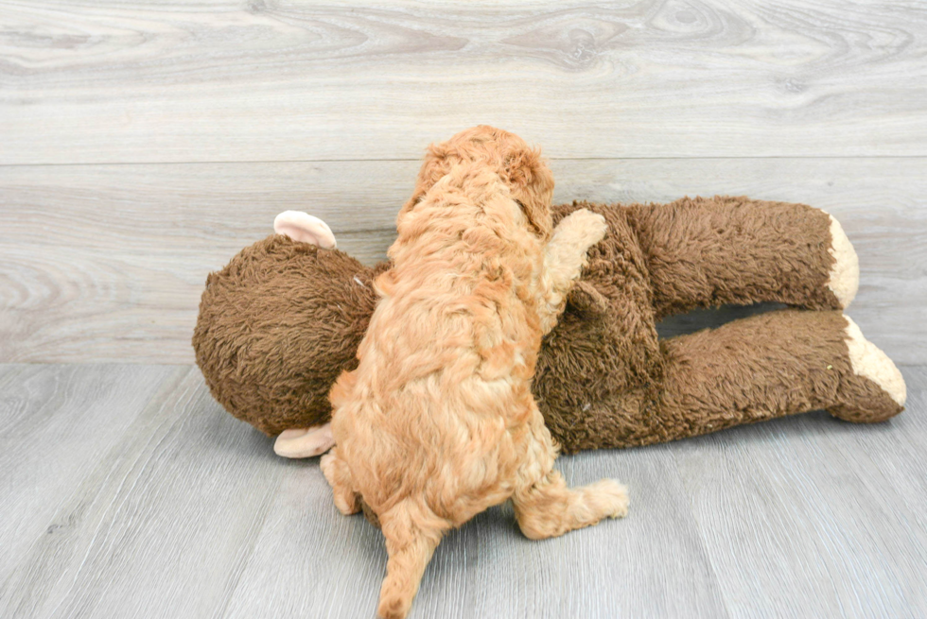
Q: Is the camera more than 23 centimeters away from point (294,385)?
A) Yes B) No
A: A
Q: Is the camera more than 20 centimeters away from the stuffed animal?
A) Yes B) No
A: A
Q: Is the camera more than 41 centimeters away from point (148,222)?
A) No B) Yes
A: B
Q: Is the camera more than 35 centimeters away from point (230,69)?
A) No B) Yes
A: B
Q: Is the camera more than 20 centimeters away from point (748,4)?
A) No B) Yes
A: B
